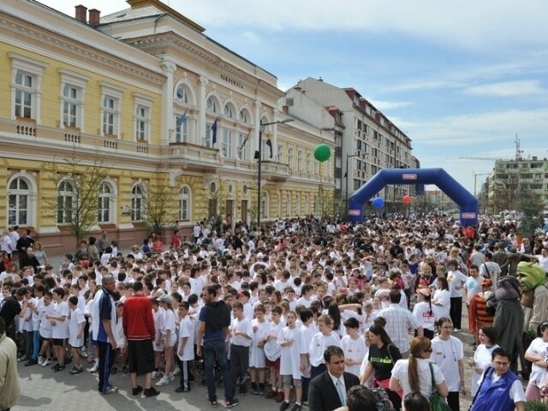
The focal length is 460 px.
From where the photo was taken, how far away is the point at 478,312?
328 inches

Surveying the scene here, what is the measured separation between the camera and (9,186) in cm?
1877

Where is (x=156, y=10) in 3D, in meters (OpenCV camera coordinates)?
(-7.40, -12.25, 29.16)

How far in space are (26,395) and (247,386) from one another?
3556 millimetres

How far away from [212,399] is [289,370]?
1.27 metres

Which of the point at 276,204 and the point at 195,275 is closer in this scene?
the point at 195,275

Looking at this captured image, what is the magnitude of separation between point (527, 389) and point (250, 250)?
44.1ft

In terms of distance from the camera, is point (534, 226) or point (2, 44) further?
point (534, 226)

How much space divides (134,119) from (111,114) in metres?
1.39

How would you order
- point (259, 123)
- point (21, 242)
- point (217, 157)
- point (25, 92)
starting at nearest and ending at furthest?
point (21, 242)
point (25, 92)
point (217, 157)
point (259, 123)

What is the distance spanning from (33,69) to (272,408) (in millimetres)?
18086

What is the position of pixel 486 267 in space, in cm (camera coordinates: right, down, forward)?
(497, 145, 1084)

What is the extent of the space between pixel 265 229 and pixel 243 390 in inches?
785

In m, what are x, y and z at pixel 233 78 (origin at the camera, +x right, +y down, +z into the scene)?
(-2.91, -9.09, 33.12)

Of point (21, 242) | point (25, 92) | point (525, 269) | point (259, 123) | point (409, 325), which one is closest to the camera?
point (409, 325)

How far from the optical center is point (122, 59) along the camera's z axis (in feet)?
78.1

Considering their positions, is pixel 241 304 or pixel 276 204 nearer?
pixel 241 304

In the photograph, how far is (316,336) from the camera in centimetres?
641

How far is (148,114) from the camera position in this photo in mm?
26344

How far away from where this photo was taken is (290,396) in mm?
7520

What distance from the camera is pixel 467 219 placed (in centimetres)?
2794

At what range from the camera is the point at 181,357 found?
773cm

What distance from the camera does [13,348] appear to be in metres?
5.16
